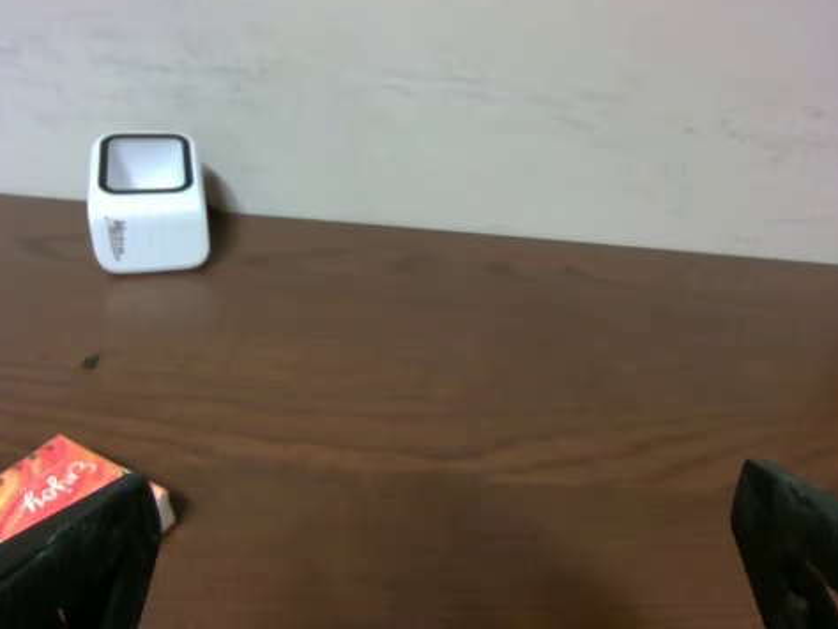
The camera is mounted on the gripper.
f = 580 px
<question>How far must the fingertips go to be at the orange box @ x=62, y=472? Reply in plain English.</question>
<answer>From the end effector fingertips to the orange box it is 235 mm.</answer>
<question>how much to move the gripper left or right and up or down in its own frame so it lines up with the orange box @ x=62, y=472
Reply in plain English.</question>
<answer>To line the gripper up with the orange box @ x=62, y=472 in its own frame, it should move 168 mm left and 102 mm down.</answer>
